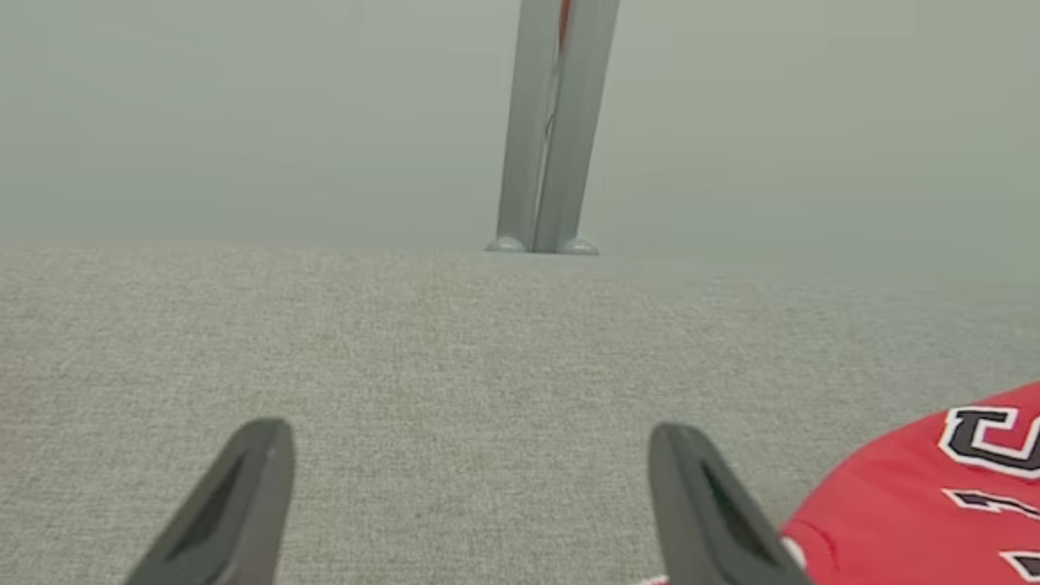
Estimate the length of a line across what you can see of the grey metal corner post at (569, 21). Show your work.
True size ≈ 7.3 cm
Endpoints: (520, 16), (613, 27)
Apparent size = √((613 - 520)² + (27 - 16)²) = 94 px
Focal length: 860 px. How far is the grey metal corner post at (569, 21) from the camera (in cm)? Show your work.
Distance = focal length × true size / apparent size = 860 × 7.3 / 94 = 66.8 cm
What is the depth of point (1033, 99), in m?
0.723
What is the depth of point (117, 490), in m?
0.256
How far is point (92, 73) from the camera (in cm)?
64.9
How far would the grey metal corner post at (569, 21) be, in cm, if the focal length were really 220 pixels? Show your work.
Distance = focal length × true size / apparent size = 220 × 7.3 / 94 = 17.1 cm
